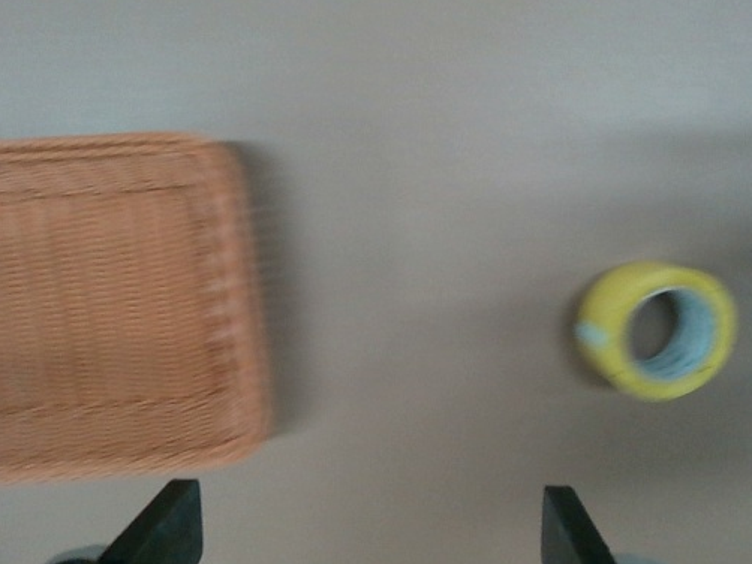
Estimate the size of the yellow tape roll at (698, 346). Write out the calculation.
Real size ≈ 12.5 cm
Edges: (579, 316), (732, 347)
Apparent size = √((732 - 579)² + (347 - 316)²) = 156 px
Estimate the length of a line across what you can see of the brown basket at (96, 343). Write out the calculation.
Real size ≈ 24.1 cm
Edges: (82, 138), (98, 474)
Apparent size = √((98 - 82)² + (474 - 138)²) = 336 px
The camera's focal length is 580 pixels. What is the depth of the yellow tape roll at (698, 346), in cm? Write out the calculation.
Distance from the camera = focal length · real size / apparent size = 580 · 12.5 / 156 = 46.5 cm
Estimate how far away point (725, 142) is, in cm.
48.5
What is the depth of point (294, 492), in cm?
51.2
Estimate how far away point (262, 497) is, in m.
0.510
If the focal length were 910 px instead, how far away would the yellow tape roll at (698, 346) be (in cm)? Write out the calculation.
Distance from the camera = focal length · real size / apparent size = 910 · 12.5 / 156 = 72.9 cm
